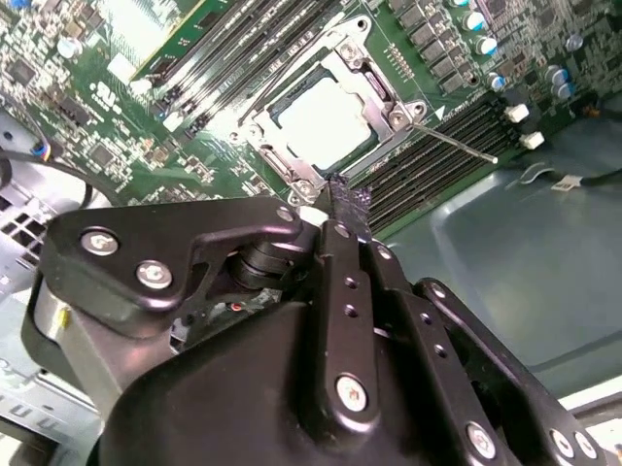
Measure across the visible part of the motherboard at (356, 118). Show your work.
True size ≈ 31.9 cm
Edge pixels: (34, 118), (573, 118)
Apparent size = 573 - 34 = 539 px
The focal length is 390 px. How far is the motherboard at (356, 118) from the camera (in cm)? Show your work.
Distance from the camera = focal length × true size / apparent size = 390 × 31.9 / 539 = 23.1 cm
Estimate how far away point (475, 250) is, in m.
0.211
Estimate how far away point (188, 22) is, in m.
0.173
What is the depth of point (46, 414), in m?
0.251
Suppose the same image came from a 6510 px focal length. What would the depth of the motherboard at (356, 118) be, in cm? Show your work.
Distance from the camera = focal length × true size / apparent size = 6510 × 31.9 / 539 = 385.3 cm
